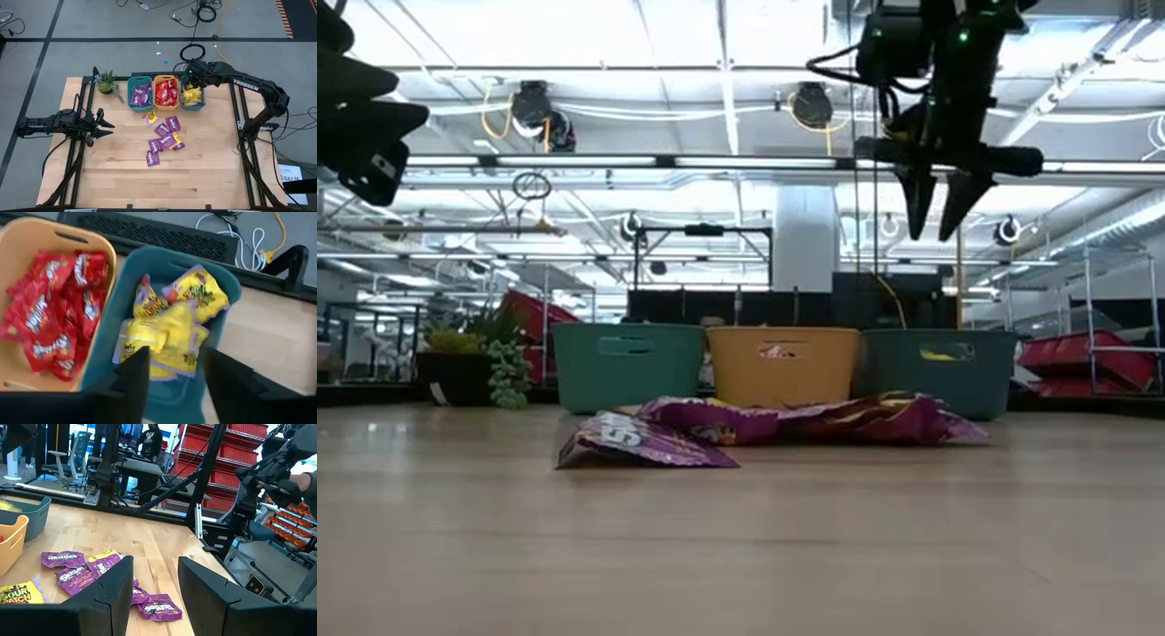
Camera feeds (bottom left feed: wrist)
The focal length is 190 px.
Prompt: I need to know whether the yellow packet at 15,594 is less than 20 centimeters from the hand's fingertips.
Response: no

